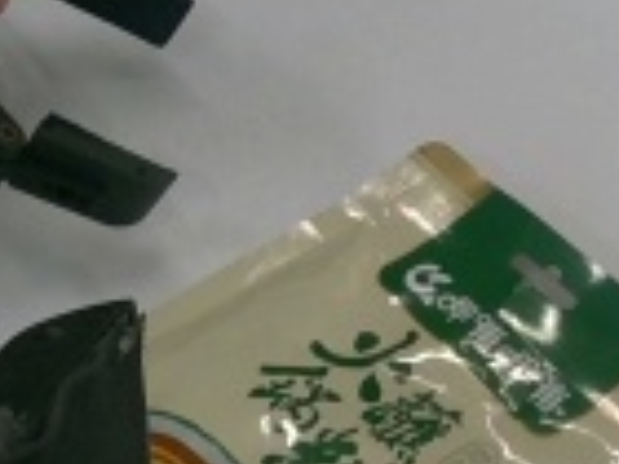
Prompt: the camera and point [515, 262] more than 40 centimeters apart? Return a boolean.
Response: False

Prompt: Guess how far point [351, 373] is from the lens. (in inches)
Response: ~9.9 inches

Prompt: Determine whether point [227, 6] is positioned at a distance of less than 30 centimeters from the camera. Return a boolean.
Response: False

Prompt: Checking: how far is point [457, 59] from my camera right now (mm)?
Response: ~347 millimeters

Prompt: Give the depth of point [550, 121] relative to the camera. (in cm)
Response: ~32.0 centimeters

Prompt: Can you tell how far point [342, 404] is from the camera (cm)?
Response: ~24.5 centimeters

